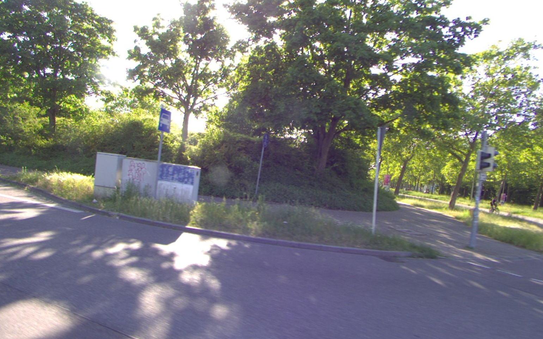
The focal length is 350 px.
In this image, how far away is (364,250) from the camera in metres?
8.11

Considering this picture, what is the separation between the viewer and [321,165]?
1886cm

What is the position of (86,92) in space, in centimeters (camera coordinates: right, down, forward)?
(-1113, -445, 2076)

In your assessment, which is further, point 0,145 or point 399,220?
point 0,145

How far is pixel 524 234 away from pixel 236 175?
469 inches

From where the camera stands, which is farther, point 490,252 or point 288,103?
point 288,103

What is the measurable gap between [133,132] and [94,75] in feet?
19.9

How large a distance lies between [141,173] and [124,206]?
133 centimetres

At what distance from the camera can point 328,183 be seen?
18.8 m

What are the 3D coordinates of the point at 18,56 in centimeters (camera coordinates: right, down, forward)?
(-1394, -599, 1893)

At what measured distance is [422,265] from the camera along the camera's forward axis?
7.67 m

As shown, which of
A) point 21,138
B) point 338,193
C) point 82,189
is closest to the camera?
point 82,189

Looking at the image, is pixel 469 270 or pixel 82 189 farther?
pixel 82 189

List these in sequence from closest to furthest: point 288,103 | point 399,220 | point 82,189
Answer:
point 82,189 < point 288,103 < point 399,220

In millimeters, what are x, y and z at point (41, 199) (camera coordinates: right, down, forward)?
(-6763, 835, 10003)

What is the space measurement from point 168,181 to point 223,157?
5.79m

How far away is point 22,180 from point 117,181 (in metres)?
5.37

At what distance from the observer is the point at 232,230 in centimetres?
827

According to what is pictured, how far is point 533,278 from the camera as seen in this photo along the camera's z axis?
305 inches

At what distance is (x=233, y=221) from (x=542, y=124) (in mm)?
22539

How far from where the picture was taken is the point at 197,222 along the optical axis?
857 cm

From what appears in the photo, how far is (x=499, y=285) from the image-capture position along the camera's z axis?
6652mm

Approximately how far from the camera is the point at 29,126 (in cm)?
2386
